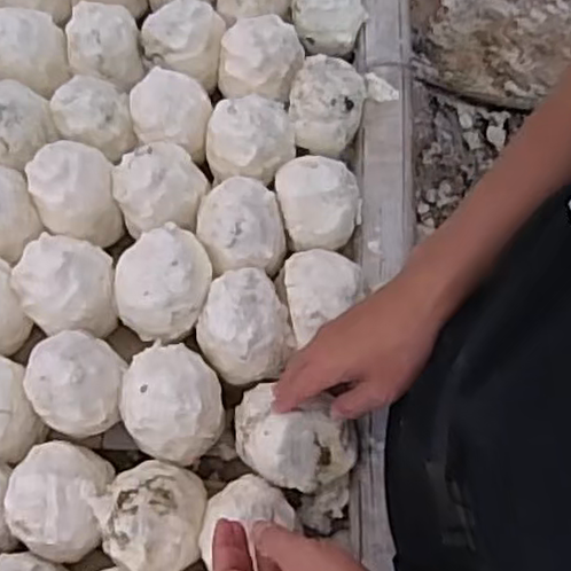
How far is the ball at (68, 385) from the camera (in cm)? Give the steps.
Edges: (76, 330), (76, 440)
Physical size ≈ 9.5 cm
Size in the image = 440 - 330 = 110 px
Focal length ≈ 760 px
Distance = focal length × physical size / size in the image = 760 × 9.5 / 110 = 65.6 cm
